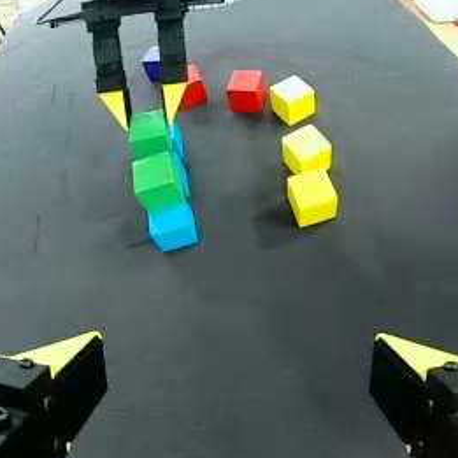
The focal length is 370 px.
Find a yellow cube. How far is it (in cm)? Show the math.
Location: (314, 200)
Edges: (306, 173), (320, 222)
Apparent size = sqrt((320 - 306)**2 + (222 - 173)**2) = 51 px
Physical size ~ 3.8 cm
Depth = focal length * physical size / apparent size = 370 * 3.8 / 51 = 27.6 cm
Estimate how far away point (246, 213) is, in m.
0.303
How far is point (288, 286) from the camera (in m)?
0.265
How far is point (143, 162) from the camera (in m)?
0.273
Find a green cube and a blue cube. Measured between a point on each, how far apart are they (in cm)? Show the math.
Green cube: at (158, 192), depth ~ 26.2 cm
Blue cube: at (174, 223), depth ~ 27.4 cm
Offset in the image plane ~ 2.5 cm
Depth offset = 27.4 - 26.2 = 1.2 cm
Straight-line distance = sqrt(offset in the image plane**2 + depth offset**2) = sqrt(2.5**2 + 1.2**2) = 2.8 cm
